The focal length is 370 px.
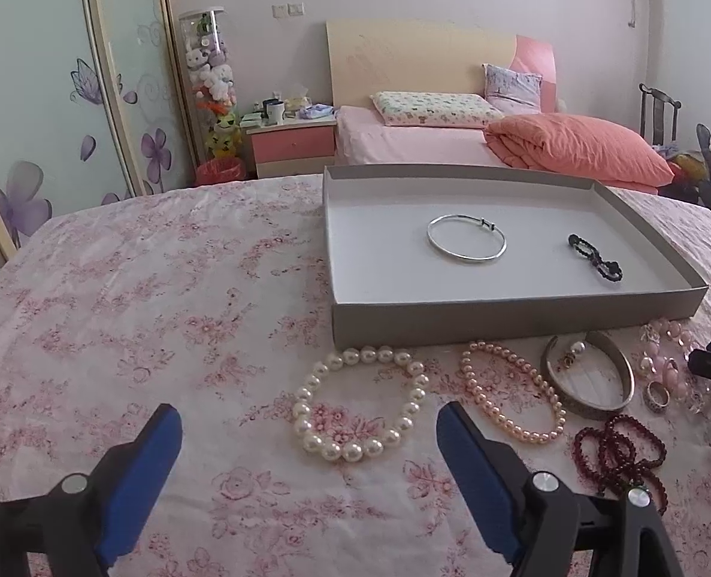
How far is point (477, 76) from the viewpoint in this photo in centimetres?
190.6

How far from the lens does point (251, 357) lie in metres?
0.203

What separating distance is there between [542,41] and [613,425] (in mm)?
2640

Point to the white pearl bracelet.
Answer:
(360, 401)

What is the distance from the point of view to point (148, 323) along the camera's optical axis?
8.82 inches

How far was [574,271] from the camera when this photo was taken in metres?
0.269

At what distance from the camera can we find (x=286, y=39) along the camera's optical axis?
173.8 cm

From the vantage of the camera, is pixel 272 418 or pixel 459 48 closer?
pixel 272 418

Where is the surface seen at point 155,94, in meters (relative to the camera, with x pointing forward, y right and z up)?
(1.453, -0.956, 0.998)

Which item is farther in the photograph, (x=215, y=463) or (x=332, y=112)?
(x=332, y=112)

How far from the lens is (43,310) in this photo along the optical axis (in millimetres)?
234

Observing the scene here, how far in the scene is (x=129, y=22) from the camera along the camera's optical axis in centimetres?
109.6

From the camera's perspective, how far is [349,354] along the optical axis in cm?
19.9

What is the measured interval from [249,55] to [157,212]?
6.294 feet

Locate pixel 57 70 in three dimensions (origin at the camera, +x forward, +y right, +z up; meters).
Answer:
(0.726, -0.910, 0.736)

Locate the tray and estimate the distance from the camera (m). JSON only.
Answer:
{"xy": [510, 315], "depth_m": 0.197}

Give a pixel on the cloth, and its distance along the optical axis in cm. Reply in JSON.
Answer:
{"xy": [132, 312], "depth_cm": 23.3}

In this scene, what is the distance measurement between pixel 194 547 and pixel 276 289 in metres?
0.174

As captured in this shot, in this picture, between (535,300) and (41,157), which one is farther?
(41,157)

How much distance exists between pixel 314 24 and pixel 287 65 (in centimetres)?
30.5
